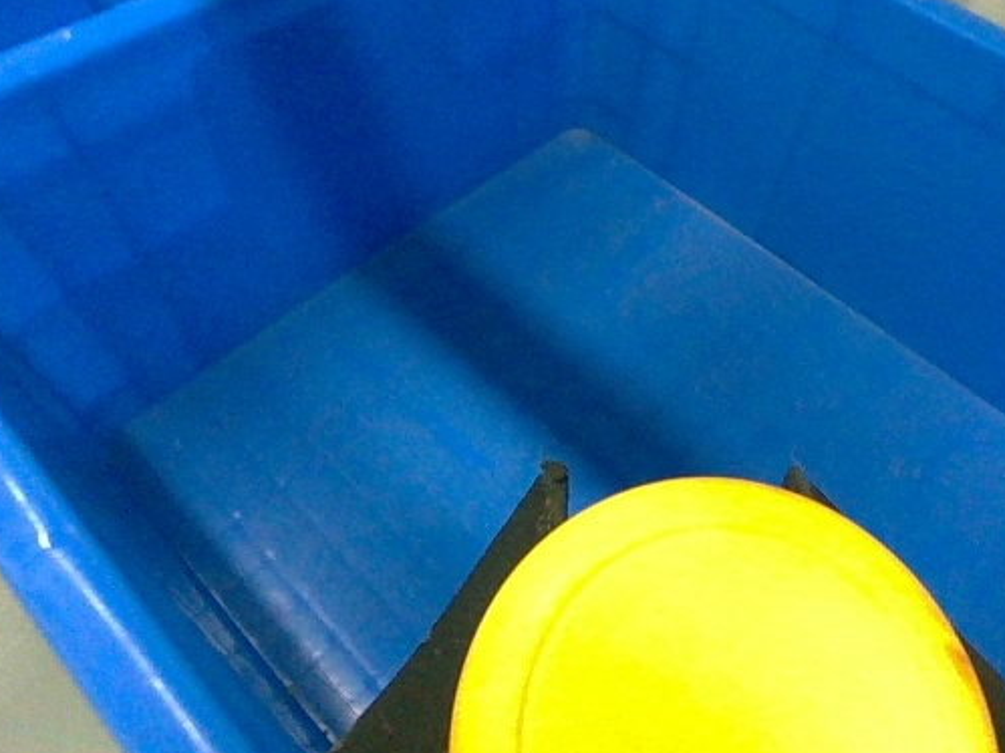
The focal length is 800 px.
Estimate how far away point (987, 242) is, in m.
0.328
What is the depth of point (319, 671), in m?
0.296
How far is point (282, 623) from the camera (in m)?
0.304
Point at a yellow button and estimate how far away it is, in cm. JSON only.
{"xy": [726, 643], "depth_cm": 6.3}
